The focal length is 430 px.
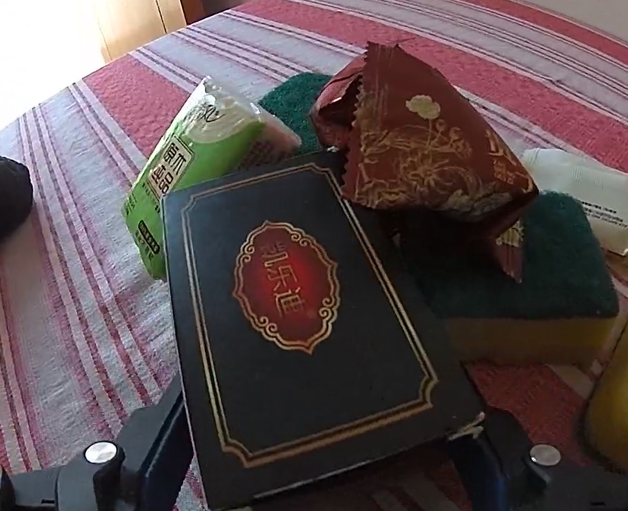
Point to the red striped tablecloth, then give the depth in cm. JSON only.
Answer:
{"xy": [52, 333], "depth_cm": 16.5}

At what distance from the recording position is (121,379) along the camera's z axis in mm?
147

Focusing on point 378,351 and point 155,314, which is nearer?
point 378,351

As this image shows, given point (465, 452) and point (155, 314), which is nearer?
point (465, 452)

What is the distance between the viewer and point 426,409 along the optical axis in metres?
0.077

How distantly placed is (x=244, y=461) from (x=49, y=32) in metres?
1.693

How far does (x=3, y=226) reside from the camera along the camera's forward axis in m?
0.211

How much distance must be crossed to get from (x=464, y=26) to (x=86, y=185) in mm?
331

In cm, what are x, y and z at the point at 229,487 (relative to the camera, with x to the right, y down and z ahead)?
(-1.6, 4.3, 7.0)

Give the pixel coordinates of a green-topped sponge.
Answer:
(517, 292)

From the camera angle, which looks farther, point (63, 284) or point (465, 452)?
point (63, 284)

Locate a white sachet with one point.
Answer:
(600, 201)

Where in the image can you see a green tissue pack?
(190, 152)

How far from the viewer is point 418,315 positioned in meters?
0.092

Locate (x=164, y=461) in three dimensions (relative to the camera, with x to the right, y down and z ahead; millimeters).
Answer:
(-31, 43, 78)

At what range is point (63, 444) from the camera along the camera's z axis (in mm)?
130

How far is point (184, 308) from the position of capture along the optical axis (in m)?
0.099

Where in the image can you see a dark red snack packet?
(419,146)

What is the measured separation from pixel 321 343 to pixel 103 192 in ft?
0.624

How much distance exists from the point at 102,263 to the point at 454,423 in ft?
0.571

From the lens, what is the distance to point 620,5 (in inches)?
12.24

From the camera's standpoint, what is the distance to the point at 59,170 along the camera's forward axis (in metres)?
0.249
